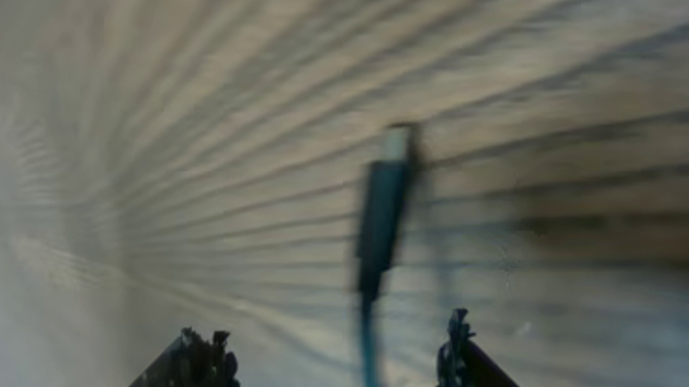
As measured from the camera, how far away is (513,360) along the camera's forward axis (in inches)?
5.04

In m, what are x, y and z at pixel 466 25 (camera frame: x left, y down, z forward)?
(-0.021, -0.029, 0.100)

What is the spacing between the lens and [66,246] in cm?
44.9

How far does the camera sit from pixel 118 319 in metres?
0.406

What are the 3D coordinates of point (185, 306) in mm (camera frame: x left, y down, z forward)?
(73, 51, 283)

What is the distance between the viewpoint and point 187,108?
0.195 meters

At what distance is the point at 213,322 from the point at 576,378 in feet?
0.580

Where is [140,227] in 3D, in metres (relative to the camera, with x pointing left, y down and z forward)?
(0.096, 0.016, 0.286)

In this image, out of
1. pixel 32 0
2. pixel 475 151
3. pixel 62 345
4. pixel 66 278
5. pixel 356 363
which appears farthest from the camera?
pixel 62 345

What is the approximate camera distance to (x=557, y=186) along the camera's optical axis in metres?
0.101

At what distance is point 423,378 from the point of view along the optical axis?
0.157m

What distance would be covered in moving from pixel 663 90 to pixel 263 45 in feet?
0.310

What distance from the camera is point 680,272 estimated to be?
0.300ft

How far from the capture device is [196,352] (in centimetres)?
8.5

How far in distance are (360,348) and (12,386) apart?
772mm

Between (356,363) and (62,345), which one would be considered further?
(62,345)

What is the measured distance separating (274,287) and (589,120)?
5.19 inches

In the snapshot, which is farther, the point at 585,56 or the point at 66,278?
the point at 66,278

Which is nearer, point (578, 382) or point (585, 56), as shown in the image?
point (585, 56)

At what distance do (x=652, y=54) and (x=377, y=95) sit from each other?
0.185ft

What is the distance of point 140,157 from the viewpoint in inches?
9.76

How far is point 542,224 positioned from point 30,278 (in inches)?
27.62

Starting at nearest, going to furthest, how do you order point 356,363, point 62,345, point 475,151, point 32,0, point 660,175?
point 660,175
point 475,151
point 356,363
point 32,0
point 62,345
